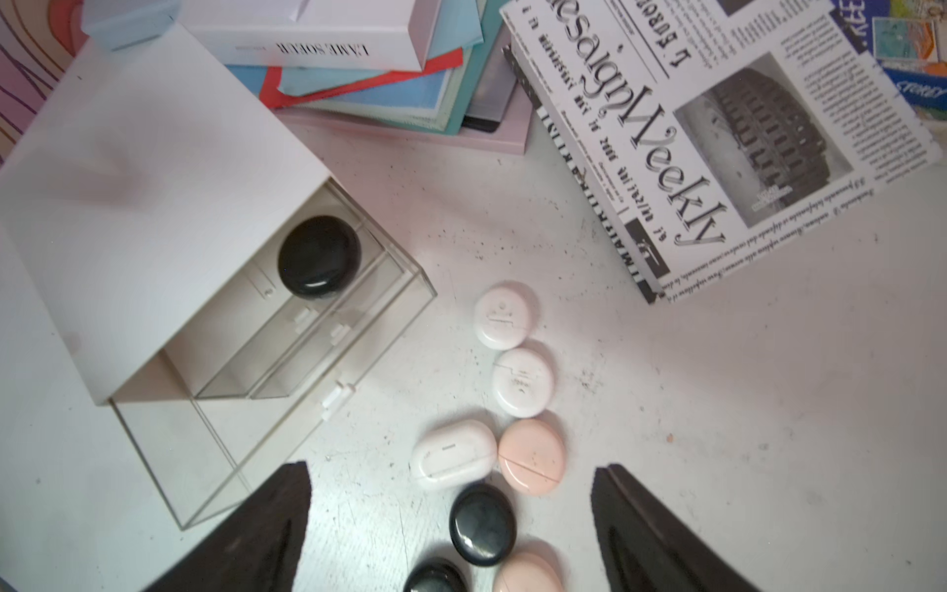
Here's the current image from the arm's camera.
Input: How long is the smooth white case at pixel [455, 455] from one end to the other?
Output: 6.7cm
